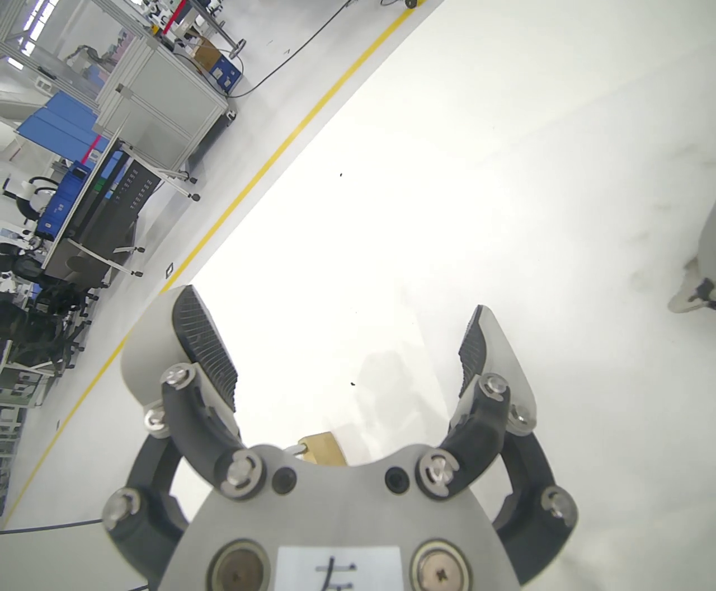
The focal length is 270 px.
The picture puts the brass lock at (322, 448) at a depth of 197 millimetres.
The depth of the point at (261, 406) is 265 millimetres.
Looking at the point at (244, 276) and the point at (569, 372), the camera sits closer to the point at (569, 372).
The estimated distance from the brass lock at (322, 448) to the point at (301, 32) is 3272 millimetres.
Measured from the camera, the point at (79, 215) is 2327 millimetres away.
